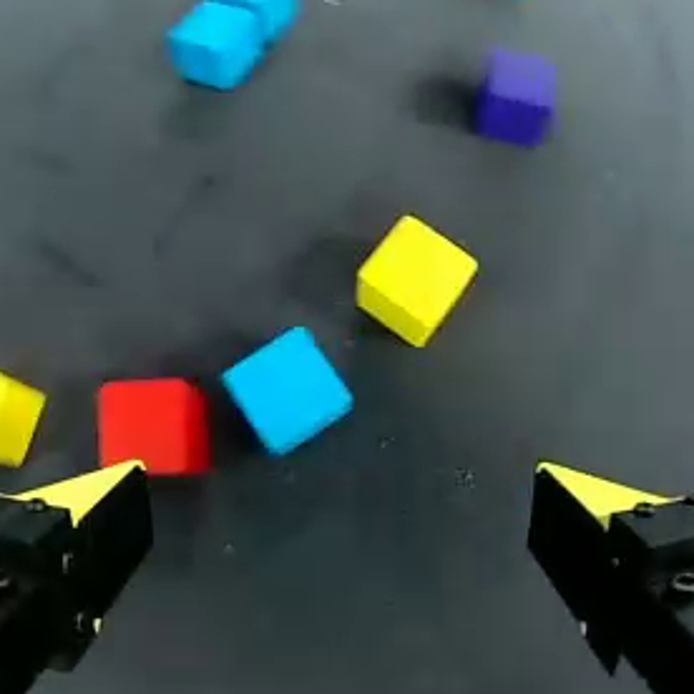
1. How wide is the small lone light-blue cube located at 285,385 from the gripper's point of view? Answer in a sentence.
I'd put it at 3.2 cm.
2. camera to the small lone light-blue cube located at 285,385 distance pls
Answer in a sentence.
Its depth is about 16.3 cm.
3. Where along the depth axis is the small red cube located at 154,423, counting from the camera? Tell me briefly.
15.9 cm or so.
